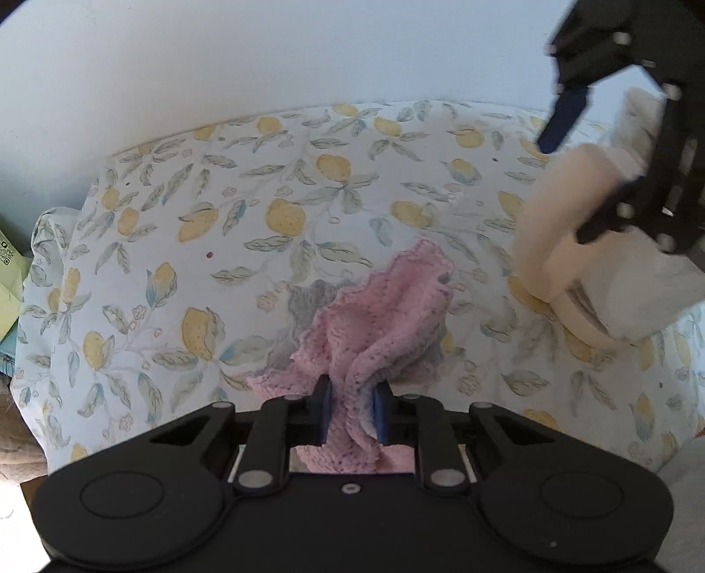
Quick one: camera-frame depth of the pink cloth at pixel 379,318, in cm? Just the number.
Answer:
14.4
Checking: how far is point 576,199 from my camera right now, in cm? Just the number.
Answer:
13.1
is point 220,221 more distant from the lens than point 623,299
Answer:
Yes
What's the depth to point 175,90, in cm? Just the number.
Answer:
29.3
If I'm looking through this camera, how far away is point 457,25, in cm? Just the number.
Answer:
27.1
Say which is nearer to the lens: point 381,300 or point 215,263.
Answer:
point 381,300
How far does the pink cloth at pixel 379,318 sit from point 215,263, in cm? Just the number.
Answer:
17.7
